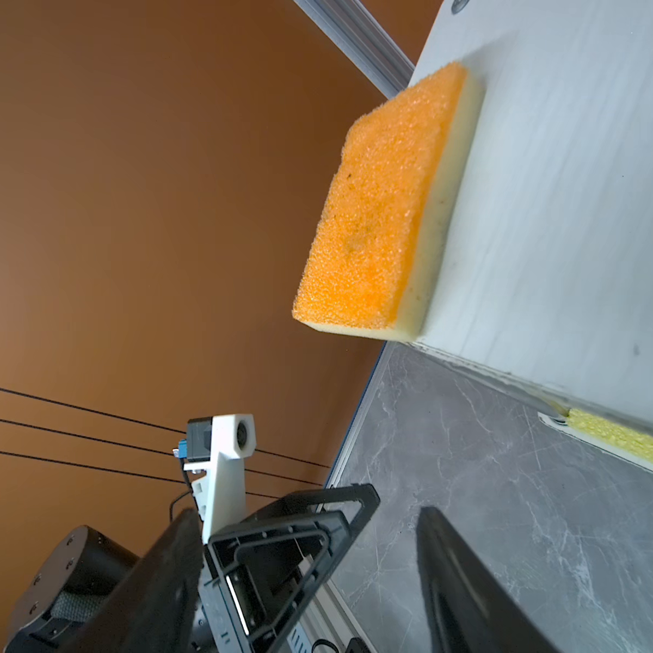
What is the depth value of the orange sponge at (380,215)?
The z-distance from the camera to the orange sponge at (380,215) is 16.3 centimetres.
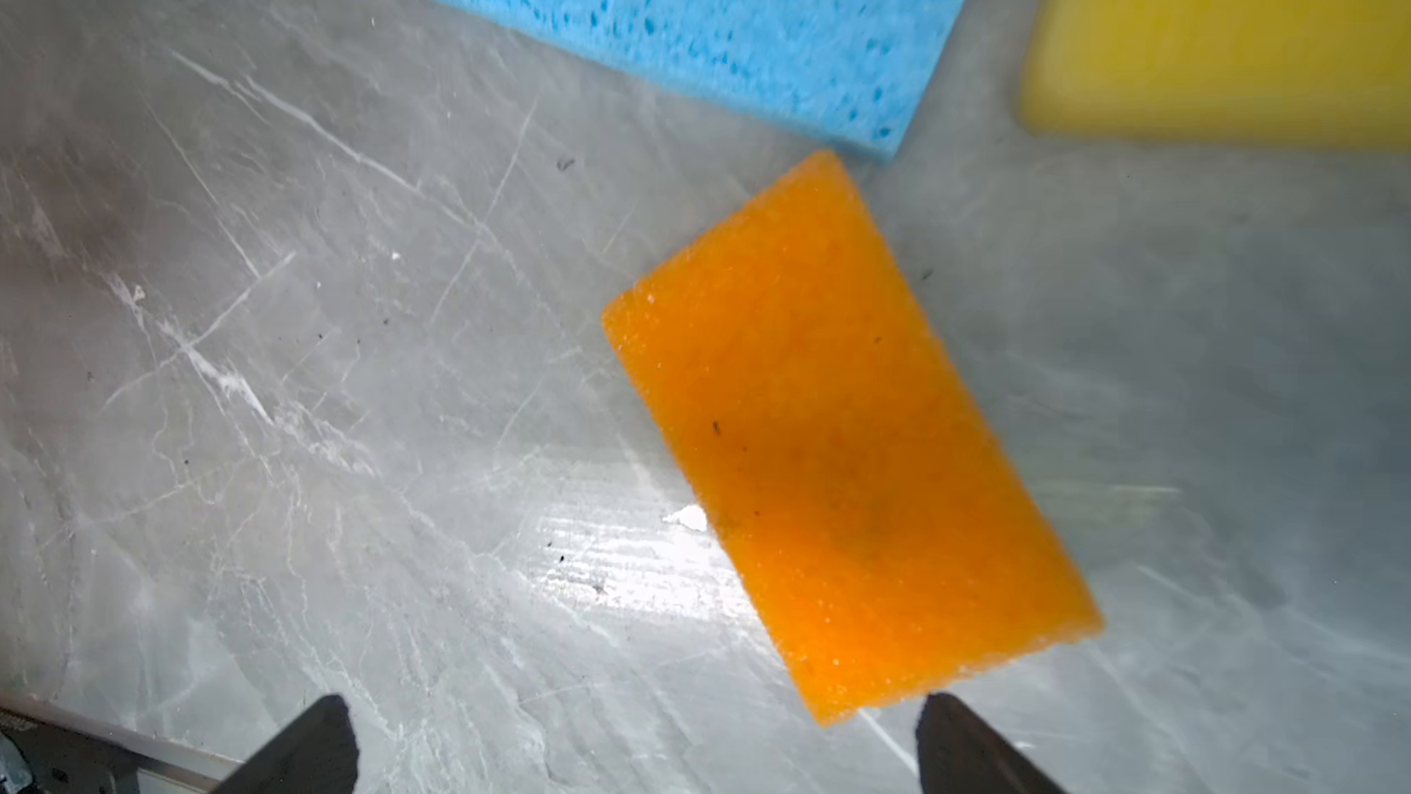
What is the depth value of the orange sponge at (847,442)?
The z-distance from the camera to the orange sponge at (847,442) is 13.8 centimetres.
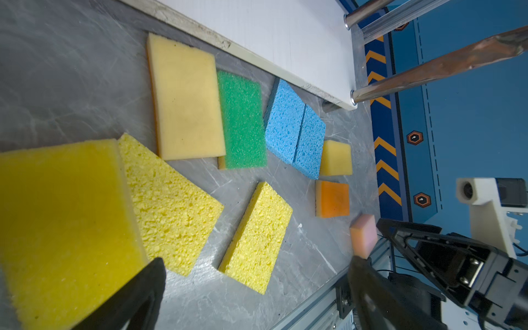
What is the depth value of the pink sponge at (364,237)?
The z-distance from the camera to the pink sponge at (364,237) is 46.2 centimetres.
